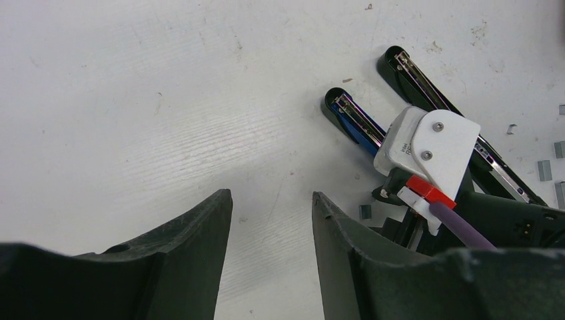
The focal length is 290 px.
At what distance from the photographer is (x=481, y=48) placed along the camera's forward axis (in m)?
0.36

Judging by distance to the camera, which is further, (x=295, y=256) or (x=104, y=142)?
(x=295, y=256)

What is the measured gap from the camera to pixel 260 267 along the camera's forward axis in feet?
1.01

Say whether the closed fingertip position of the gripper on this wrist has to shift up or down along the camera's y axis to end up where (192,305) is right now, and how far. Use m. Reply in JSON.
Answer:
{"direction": "down", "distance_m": 0.026}

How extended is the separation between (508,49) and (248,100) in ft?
1.13

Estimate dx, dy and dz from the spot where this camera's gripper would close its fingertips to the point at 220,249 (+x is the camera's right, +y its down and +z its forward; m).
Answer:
(-0.021, 0.020, -0.026)

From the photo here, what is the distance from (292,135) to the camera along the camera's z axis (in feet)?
1.04

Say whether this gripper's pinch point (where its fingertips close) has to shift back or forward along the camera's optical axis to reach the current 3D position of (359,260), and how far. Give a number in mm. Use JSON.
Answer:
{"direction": "back", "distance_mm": 86}

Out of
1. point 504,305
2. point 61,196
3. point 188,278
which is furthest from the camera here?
point 61,196

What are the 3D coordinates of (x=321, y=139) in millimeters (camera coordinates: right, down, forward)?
(45, -27, 322)

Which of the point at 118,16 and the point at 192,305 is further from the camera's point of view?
the point at 118,16

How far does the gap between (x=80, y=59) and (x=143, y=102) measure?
70 millimetres

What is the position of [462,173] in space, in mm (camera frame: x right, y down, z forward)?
(100, 5, 157)

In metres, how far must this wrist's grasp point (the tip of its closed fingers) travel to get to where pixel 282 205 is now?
0.17

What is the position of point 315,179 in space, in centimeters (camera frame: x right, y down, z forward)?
(3.8, 1.8, 32.1)

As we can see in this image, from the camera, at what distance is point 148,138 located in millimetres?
288

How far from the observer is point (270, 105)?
1.023 ft

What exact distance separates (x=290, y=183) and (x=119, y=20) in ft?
0.79

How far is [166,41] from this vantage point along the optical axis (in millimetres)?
293

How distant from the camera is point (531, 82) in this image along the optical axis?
0.38m

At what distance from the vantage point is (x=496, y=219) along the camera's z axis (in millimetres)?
189

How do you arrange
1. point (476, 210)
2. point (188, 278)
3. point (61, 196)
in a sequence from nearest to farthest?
point (188, 278) < point (476, 210) < point (61, 196)

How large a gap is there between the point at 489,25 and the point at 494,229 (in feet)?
1.02

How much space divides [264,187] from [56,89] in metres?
0.22

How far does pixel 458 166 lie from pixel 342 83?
196 millimetres

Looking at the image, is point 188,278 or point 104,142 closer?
point 188,278

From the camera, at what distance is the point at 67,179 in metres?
0.27
